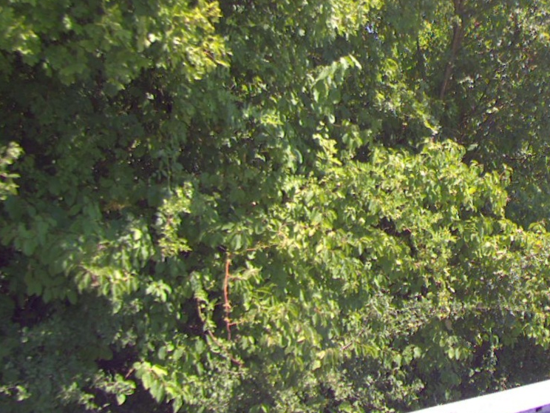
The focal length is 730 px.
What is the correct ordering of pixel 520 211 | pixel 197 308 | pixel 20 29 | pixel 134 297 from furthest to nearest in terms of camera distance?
pixel 520 211 > pixel 197 308 > pixel 134 297 > pixel 20 29

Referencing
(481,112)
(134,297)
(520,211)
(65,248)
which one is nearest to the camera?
(65,248)

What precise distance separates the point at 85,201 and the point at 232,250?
0.68 m

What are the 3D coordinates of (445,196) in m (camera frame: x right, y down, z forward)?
(1.03, -0.06, 4.40)

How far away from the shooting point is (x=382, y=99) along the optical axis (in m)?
5.15

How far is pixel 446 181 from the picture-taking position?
4.38 m

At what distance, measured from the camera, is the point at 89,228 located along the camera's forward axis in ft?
9.66

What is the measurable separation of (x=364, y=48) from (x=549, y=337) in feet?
10.8

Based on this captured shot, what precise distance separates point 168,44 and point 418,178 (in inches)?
83.0

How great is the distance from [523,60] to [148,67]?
3214 mm

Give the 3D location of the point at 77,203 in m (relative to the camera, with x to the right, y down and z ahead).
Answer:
(-0.96, -0.01, 3.62)

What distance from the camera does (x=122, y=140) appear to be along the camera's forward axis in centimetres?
344

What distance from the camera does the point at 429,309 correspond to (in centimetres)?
425

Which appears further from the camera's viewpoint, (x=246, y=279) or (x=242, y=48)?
(x=242, y=48)

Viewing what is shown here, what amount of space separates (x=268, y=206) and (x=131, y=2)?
122 centimetres

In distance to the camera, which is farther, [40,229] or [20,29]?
[40,229]

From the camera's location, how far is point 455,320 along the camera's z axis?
486 centimetres

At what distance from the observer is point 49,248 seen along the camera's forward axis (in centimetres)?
279

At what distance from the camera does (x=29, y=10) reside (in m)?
2.64

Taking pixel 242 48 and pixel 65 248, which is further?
pixel 242 48

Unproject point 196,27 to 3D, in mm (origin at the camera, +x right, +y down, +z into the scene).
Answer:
(-326, -717, 3093)

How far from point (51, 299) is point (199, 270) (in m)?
2.04

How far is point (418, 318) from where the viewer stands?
473 centimetres
